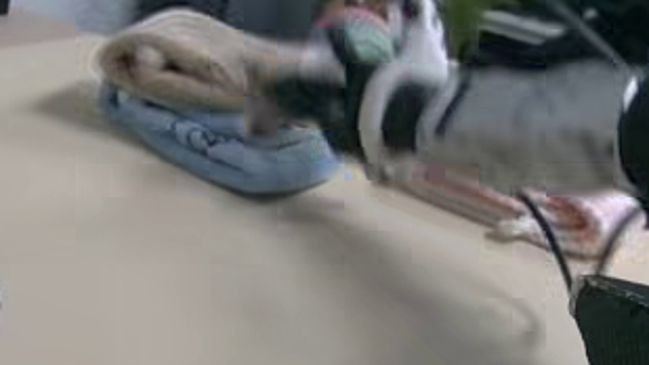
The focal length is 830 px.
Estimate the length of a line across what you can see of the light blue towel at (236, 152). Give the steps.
True span ≈ 16.7 cm
Edges: (115, 125), (332, 174)
Span in pixels = √((332 − 115)² + (174 − 125)²) = 222 px
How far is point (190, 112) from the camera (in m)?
0.581
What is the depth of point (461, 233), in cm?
58.7
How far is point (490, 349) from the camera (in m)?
0.424
